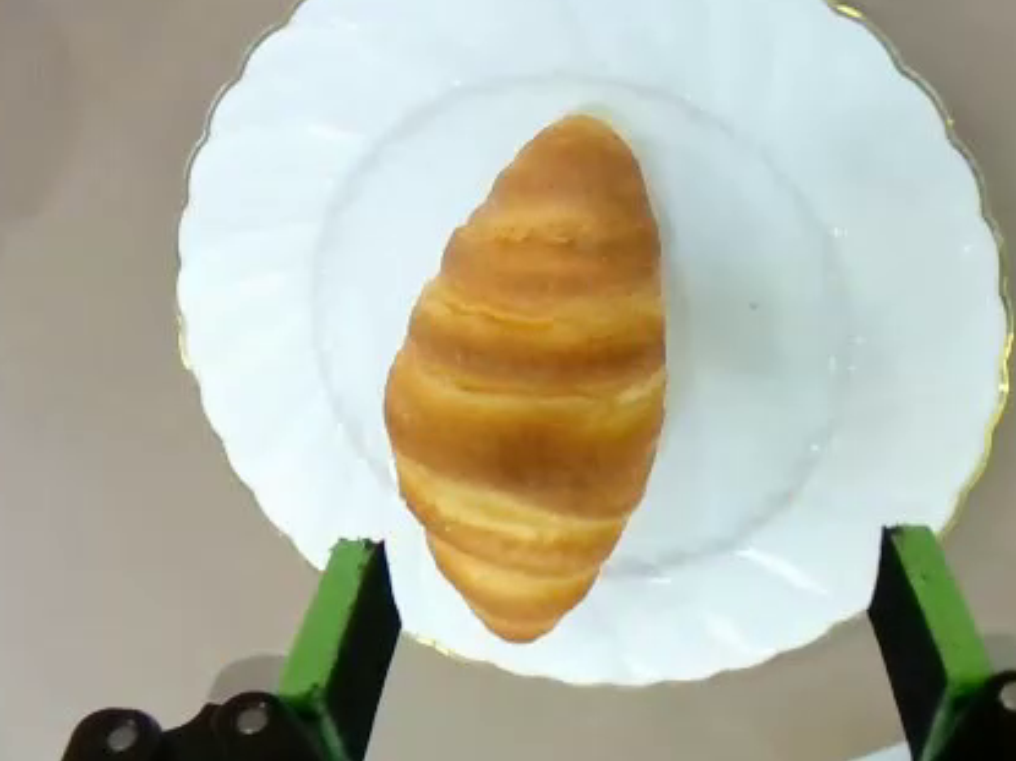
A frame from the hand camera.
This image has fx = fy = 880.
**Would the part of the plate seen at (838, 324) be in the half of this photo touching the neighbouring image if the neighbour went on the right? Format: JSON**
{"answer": "yes"}

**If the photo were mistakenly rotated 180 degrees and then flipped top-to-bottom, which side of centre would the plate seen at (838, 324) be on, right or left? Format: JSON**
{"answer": "left"}

